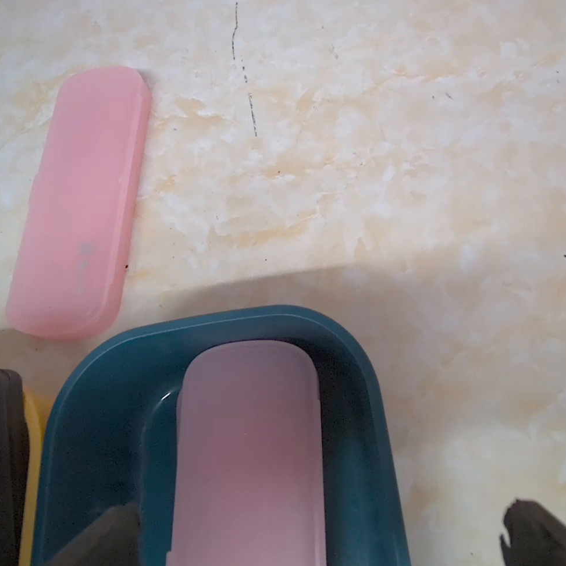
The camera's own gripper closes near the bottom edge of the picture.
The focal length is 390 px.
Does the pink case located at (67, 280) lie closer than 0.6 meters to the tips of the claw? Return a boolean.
true
